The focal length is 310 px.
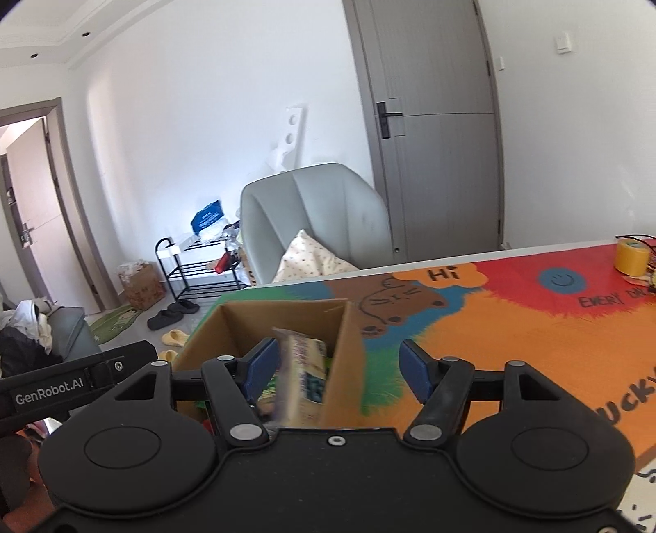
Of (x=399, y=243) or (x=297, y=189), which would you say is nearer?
(x=297, y=189)

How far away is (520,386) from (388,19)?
2.049 metres

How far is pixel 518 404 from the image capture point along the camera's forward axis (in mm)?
61

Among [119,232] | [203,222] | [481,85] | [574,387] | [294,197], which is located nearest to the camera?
[574,387]

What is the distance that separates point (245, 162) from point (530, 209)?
177.3 cm

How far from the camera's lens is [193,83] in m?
1.634

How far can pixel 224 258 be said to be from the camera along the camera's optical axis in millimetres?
1981

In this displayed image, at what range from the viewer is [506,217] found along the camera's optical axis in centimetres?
182.3

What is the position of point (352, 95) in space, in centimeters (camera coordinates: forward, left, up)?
(163.2, -9.5, 105.0)

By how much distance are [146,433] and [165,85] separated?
2388 mm

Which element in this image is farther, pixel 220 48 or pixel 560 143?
pixel 220 48

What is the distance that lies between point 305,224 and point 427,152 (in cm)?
118.1

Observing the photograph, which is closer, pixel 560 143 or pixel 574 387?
pixel 574 387

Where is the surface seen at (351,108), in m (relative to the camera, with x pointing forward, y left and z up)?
(1.669, -0.085, 0.974)

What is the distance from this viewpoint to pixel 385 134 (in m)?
1.724

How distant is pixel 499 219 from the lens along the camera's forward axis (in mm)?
1889

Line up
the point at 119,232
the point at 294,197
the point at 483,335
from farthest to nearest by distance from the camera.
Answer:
the point at 119,232, the point at 294,197, the point at 483,335

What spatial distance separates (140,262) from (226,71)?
1675mm

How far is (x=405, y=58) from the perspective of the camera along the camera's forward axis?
1497 mm

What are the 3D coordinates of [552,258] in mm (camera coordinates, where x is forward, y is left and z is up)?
(490, -419, 24)

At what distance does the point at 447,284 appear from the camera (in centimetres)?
48.5

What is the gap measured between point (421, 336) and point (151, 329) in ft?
6.807

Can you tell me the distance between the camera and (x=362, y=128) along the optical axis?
172.2 centimetres
